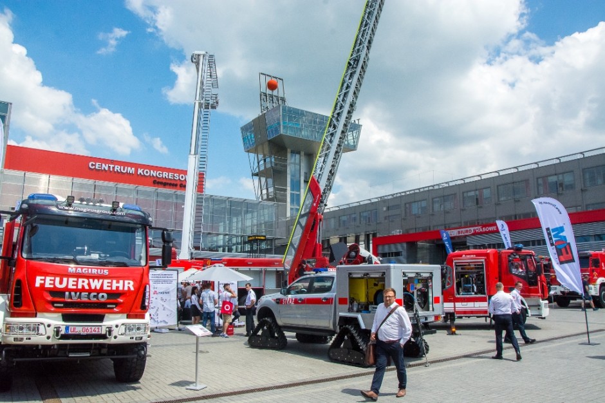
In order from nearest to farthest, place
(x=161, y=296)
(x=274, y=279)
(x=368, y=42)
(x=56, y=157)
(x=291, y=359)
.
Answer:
(x=291, y=359) < (x=161, y=296) < (x=368, y=42) < (x=274, y=279) < (x=56, y=157)

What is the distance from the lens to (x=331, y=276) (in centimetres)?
1198

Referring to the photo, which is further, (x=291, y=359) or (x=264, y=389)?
(x=291, y=359)

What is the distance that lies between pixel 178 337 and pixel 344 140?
414 inches

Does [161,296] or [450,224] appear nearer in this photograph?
[161,296]

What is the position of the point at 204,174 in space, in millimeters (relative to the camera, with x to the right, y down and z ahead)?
(-6311, -1759, 30641)

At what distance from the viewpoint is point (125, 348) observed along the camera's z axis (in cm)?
803

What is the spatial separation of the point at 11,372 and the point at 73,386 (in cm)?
105

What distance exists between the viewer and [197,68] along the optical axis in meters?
27.2

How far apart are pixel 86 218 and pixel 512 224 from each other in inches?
1433

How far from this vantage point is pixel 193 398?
24.9ft

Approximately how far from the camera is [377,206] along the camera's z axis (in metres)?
64.4

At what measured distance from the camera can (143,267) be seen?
8445 mm

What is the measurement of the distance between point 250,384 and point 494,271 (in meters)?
11.6

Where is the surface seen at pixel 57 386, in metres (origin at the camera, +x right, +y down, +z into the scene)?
(-4.15, 3.14, 8.08)

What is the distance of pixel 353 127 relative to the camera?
63719 millimetres

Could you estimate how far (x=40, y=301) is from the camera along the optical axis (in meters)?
7.39

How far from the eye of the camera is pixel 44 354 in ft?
24.5

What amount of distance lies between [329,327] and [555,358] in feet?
16.8

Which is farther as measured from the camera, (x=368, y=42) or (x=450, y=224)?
(x=450, y=224)

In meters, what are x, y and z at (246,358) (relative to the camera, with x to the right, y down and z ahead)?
(-1.32, 3.72, 11.27)

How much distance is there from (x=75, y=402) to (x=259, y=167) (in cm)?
6005

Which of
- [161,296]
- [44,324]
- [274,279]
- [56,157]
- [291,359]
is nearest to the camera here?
[44,324]
